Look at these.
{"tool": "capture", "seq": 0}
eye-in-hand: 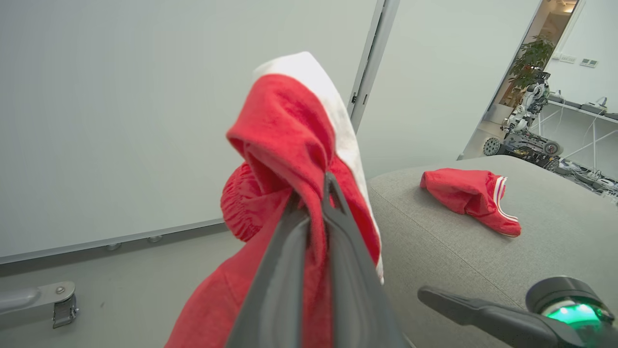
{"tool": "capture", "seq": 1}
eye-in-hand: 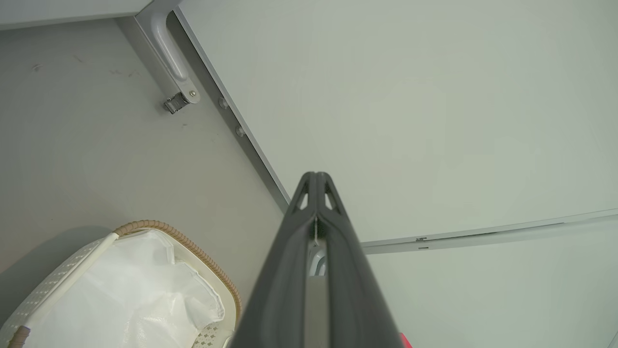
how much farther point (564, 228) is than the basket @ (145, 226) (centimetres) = 32.5
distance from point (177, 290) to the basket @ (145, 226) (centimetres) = 17.8
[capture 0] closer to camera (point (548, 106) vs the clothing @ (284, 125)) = clothing @ (284, 125)
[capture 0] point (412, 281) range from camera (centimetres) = 45.7
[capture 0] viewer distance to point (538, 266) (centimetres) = 39.3
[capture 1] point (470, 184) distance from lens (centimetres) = 66.1
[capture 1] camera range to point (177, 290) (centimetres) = 43.0
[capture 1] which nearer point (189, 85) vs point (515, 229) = point (189, 85)
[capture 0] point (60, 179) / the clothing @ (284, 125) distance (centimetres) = 61.6
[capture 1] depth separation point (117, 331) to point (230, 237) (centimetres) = 31.5
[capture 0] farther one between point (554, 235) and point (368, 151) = point (368, 151)
